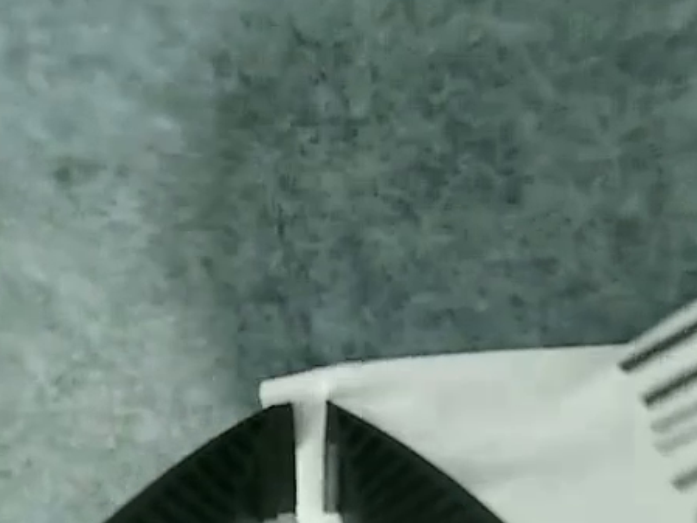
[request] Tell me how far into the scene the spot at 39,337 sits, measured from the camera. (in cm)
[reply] 11.8 cm.
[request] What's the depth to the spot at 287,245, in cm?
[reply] 11.5 cm.
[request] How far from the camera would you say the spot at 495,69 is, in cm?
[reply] 10.8 cm.
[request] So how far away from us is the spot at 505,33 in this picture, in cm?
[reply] 10.7 cm.
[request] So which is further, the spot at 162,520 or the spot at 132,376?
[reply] The spot at 132,376.
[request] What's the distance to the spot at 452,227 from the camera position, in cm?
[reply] 11.5 cm.
